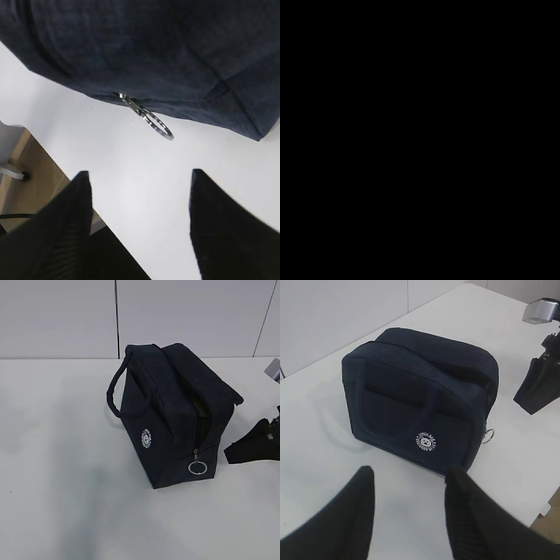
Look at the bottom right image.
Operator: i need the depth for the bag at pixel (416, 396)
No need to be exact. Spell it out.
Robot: Three hundred seventy-five millimetres.
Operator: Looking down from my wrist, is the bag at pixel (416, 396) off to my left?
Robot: No.
